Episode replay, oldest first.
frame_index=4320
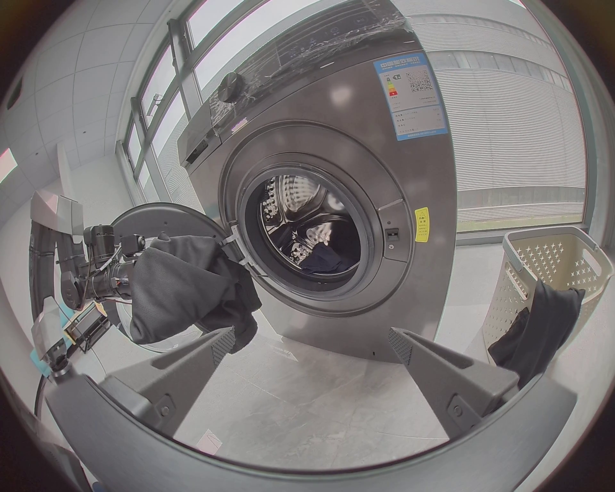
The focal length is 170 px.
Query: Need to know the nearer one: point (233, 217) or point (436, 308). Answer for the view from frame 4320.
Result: Point (436, 308).
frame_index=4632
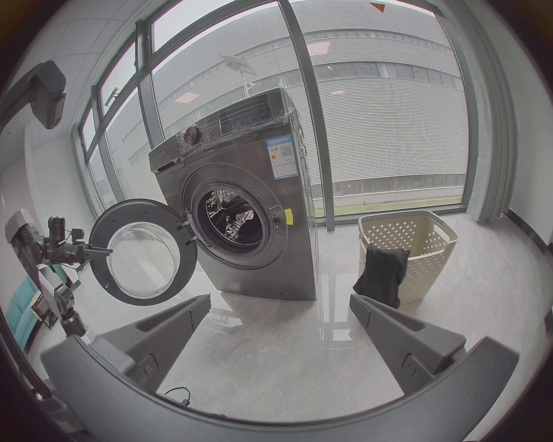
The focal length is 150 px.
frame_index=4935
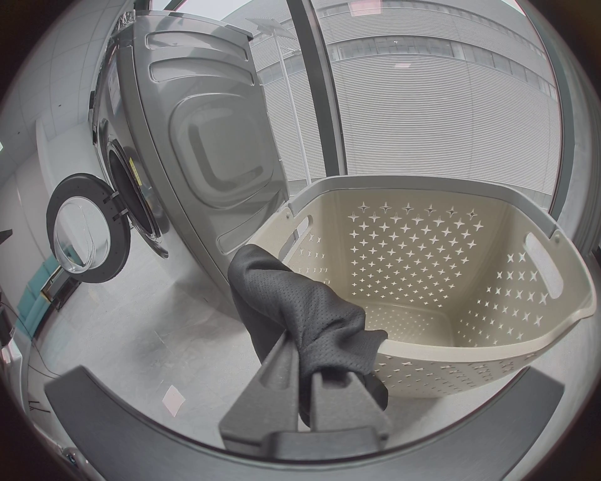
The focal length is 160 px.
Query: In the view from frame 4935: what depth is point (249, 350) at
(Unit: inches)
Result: 15.1 inches.
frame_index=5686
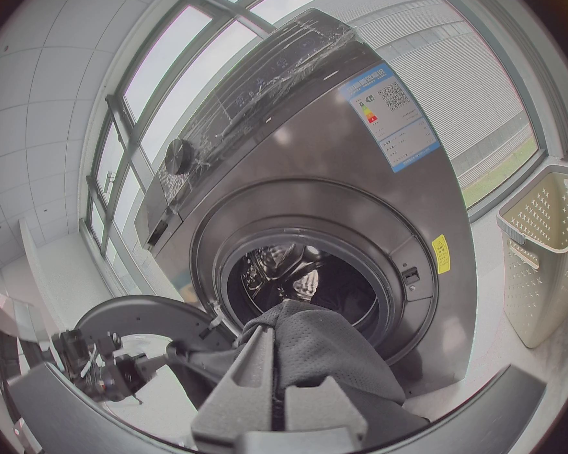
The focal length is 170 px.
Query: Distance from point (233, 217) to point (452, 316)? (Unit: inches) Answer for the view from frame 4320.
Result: 32.4 inches.
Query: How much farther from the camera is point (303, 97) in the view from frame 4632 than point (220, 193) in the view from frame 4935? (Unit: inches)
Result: 19.6 inches.
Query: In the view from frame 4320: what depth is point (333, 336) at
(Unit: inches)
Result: 18.8 inches.
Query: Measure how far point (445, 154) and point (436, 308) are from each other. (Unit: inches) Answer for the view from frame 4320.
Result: 11.0 inches.
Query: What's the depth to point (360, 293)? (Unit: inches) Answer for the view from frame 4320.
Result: 13.5 inches.
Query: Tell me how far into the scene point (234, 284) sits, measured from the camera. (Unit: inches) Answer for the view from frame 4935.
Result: 4.5 inches.
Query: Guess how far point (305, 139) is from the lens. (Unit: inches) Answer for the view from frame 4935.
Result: 29.2 inches.
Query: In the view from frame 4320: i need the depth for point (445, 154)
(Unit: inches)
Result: 6.1 inches.
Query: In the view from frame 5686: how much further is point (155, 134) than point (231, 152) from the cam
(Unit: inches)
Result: 37.3 inches.
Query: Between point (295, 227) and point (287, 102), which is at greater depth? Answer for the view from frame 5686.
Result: Point (295, 227).
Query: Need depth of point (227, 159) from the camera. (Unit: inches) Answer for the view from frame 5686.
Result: 8.2 inches.
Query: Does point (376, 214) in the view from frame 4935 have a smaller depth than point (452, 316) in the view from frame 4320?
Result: Yes.
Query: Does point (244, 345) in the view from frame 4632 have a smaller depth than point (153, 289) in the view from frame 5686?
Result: Yes.
